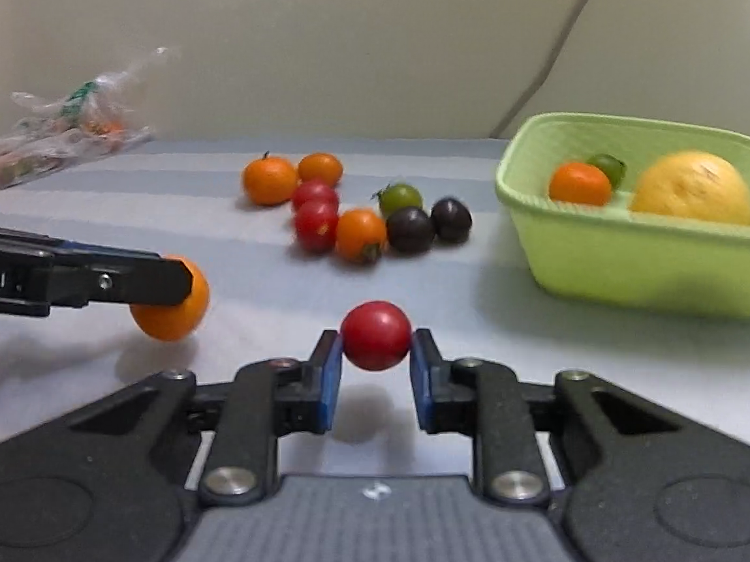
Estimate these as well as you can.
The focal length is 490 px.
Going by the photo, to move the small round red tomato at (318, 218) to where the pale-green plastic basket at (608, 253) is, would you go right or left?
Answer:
right
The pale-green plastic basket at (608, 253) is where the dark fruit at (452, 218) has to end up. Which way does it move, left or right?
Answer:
right
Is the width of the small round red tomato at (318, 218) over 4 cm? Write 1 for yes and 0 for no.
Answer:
0
